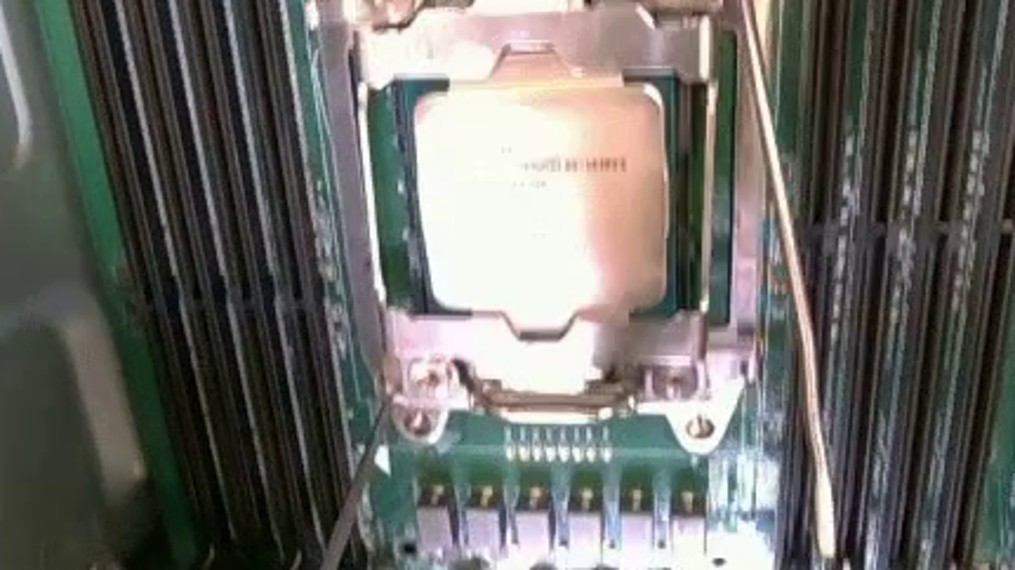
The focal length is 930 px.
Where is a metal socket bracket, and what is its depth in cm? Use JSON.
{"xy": [627, 3], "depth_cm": 14.9}
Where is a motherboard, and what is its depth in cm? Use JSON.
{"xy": [439, 62], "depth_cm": 15.4}
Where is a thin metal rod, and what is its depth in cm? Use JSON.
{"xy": [825, 531], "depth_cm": 18.3}
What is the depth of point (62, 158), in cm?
17.7
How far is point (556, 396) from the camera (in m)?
0.18
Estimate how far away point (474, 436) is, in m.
0.19
